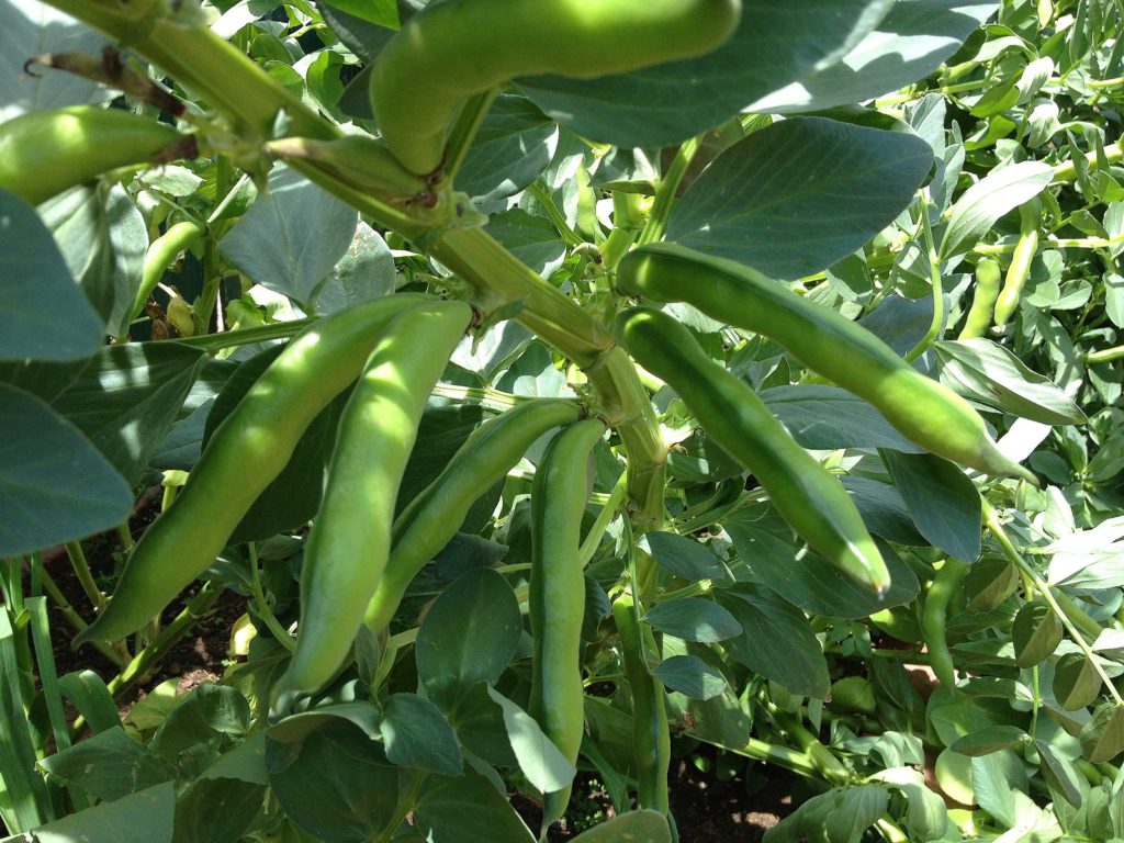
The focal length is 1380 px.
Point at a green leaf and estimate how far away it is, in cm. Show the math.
Pixel: (800, 195)
Edges: (667, 232), (931, 157)
Size in the image = sqrt((931 - 667)^2 + (232 - 157)^2) = 274 px
Actual size: about 9.2 cm
Depth = focal length * actual size / size in the image = 1380 * 9.2 / 274 = 46.3 cm
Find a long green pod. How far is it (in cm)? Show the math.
Pixel: (818, 347)
Edges: (637, 249), (1034, 479)
Size in the image = sqrt((1034 - 637)^2 + (479 - 249)^2) = 459 px
Actual size: about 13.7 cm
Depth = focal length * actual size / size in the image = 1380 * 13.7 / 459 = 41.2 cm
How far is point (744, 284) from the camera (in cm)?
41.8
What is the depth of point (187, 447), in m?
0.50
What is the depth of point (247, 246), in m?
0.50
